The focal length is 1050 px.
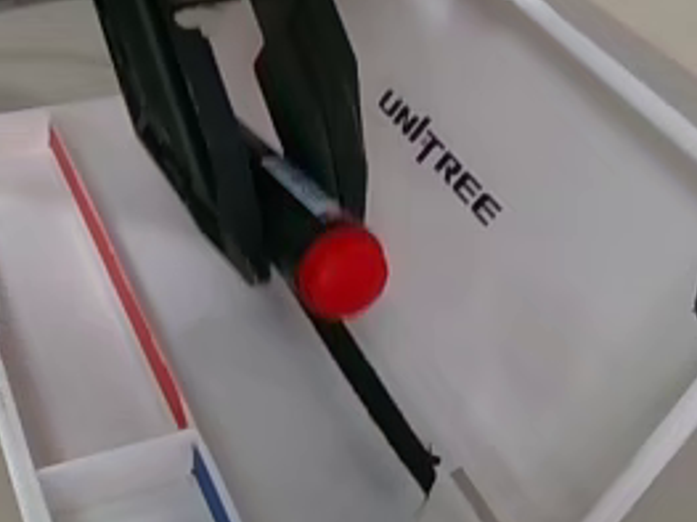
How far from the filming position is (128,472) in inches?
9.25

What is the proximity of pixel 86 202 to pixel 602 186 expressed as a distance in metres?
0.161

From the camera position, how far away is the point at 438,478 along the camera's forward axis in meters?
0.246

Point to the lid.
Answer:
[552,237]

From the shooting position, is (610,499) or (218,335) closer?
(610,499)

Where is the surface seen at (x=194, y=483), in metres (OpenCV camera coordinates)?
(-0.036, 0.052, 0.243)

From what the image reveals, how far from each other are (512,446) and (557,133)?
0.070 metres

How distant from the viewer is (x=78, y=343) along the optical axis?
0.891 feet

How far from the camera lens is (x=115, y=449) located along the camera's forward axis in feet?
0.807

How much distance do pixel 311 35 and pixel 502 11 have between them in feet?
0.136

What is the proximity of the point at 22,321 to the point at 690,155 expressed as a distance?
0.176m

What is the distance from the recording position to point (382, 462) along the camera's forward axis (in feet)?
0.826

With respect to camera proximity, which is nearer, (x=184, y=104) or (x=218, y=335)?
(x=184, y=104)

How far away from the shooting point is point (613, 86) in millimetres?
199

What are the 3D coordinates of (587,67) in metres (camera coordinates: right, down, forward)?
(0.045, -0.037, 0.203)

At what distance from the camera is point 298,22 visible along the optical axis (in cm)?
21.7

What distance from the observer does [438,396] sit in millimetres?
257
